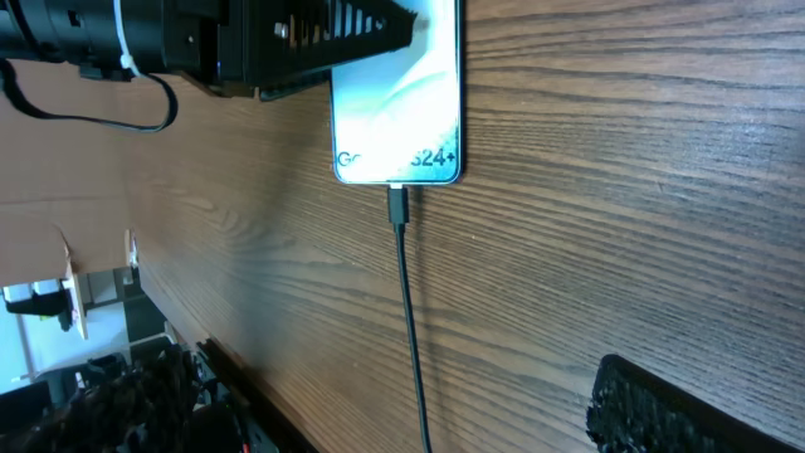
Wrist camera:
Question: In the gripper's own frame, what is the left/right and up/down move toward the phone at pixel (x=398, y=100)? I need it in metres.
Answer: left 0.001 metres; up 0.040 metres

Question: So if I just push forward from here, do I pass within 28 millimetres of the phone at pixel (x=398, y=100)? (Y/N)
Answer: N

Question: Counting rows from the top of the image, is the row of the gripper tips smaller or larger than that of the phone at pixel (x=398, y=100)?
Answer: larger

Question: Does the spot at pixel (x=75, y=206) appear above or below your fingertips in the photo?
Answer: above

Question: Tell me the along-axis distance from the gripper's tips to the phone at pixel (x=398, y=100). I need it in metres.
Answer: 0.160 metres

